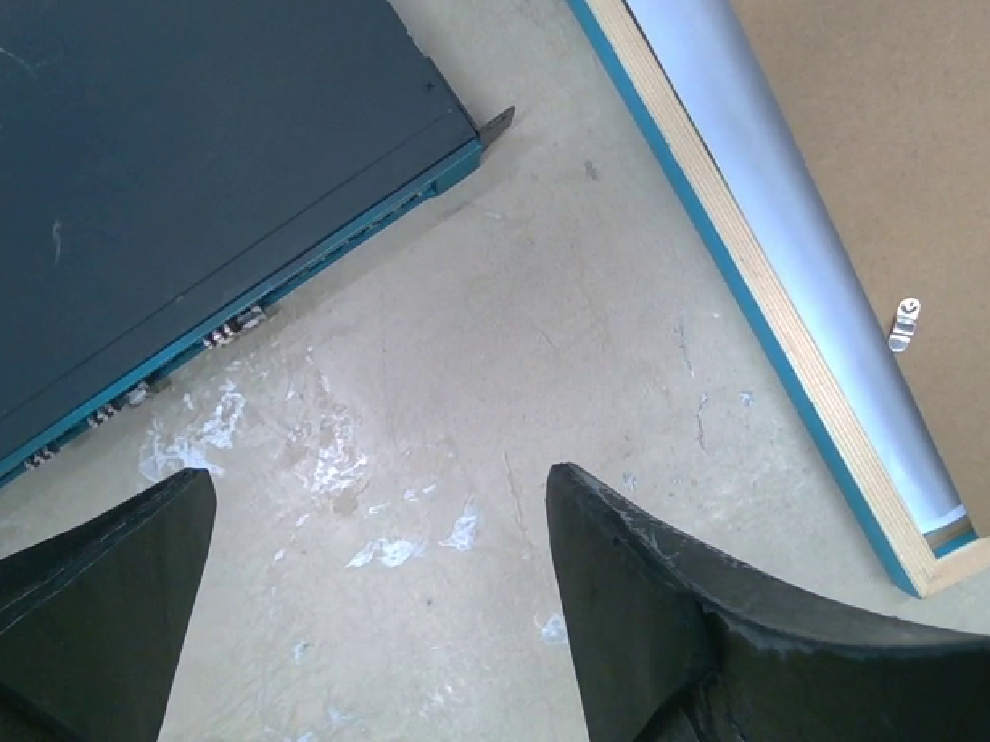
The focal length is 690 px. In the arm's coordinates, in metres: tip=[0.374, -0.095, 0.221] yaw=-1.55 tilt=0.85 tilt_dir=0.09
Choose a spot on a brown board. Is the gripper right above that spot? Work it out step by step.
Brown board: pixel (924, 65)
Spot straight below the gripper: (428, 418)
Gap right in the picture ≈ 0.200 m
Gap up in the picture ≈ 0.145 m
Picture right, in the arm's axes = (cos(yaw), sin(yaw)) = (cos(-1.55), sin(-1.55)) = (0.021, -1.000)
Picture up, in the arm's axes = (-sin(yaw), cos(yaw)) = (1.000, 0.021)
Move = gap right × picture right + gap up × picture up = 0.200 × (0.021, -1.000) + 0.145 × (1.000, 0.021) = (0.149, -0.197) m
Target = tip + move = (0.374, -0.095) + (0.149, -0.197) = (0.523, -0.292) m
Length of the move = √(0.149² + (-0.197)²) = 0.247 m
Lined up (within 0.02 m)? 0.247 ≥ 0.02, so no
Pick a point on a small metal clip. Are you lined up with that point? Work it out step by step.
Small metal clip: pixel (905, 316)
Spot straight below the gripper: (428, 418)
Gap right in the picture ≈ 0.217 m
Gap up in the picture ≈ 0.049 m
Picture right, in the arm's axes = (cos(yaw), sin(yaw)) = (cos(-1.55), sin(-1.55)) = (0.021, -1.000)
Picture up, in the arm's axes = (-sin(yaw), cos(yaw)) = (1.000, 0.021)
Move = gap right × picture right + gap up × picture up = 0.217 × (0.021, -1.000) + 0.049 × (1.000, 0.021) = (0.054, -0.216) m
Target = tip + move = (0.374, -0.095) + (0.054, -0.216) = (0.428, -0.311) m
Length of the move = √(0.054² + (-0.216)²) = 0.223 m
Lined up (within 0.02 m)? 0.223 ≥ 0.02, so no
